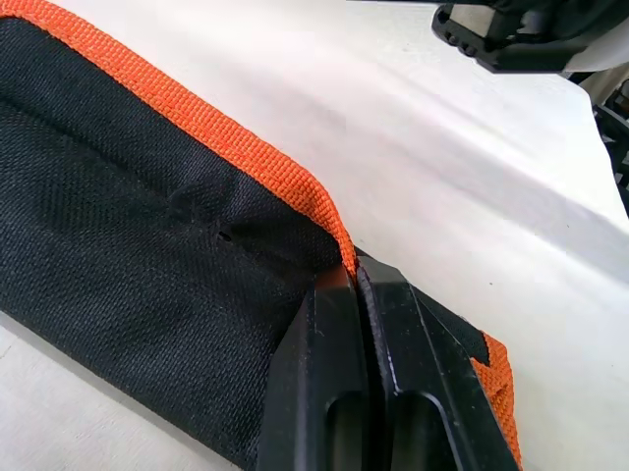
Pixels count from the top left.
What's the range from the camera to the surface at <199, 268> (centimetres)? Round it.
Maybe 9 cm.
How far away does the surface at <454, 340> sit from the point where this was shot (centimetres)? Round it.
Somewhere near 7 cm.
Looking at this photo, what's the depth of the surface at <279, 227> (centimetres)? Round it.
10 cm, roughly.
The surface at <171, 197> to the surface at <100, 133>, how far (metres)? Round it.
Roughly 0.03 m.
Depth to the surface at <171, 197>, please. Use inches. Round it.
Roughly 4 in from the viewpoint.
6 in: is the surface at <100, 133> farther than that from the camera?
Nope.
